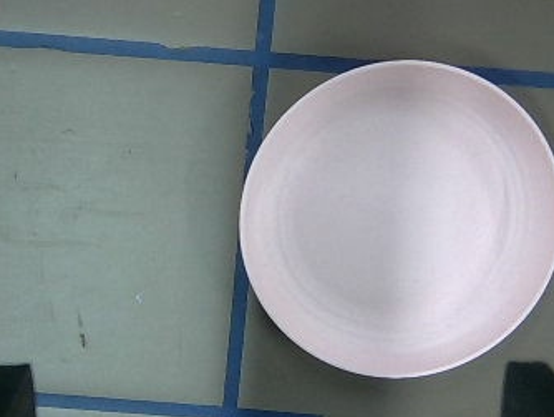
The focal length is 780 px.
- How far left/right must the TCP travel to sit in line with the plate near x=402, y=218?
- 10.3 centimetres to the right
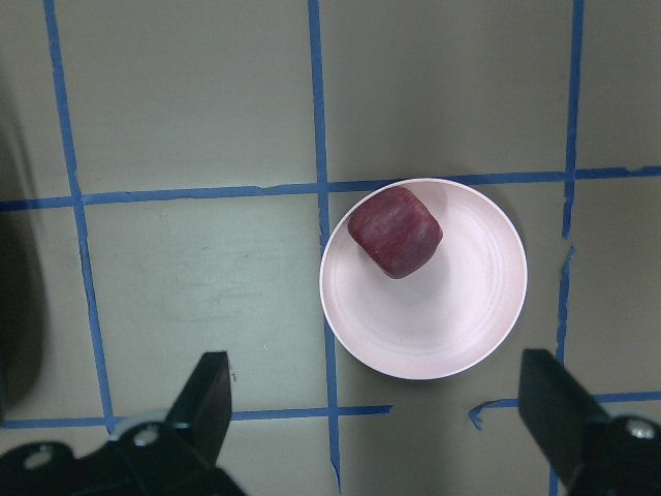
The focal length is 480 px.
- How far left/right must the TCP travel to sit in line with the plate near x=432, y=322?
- 7.6 centimetres to the right
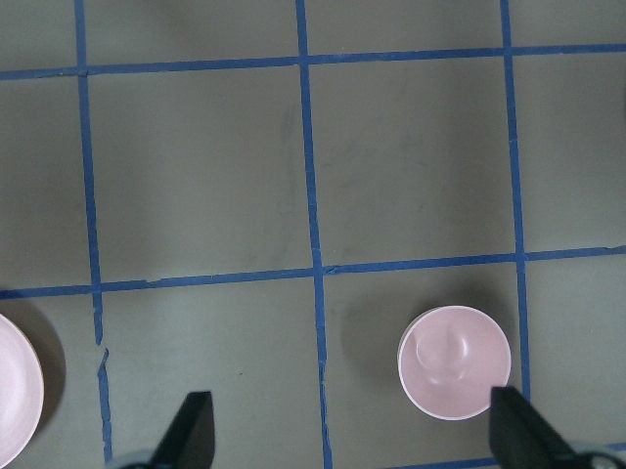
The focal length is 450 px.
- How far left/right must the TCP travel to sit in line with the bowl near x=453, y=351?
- 14.3 centimetres to the right
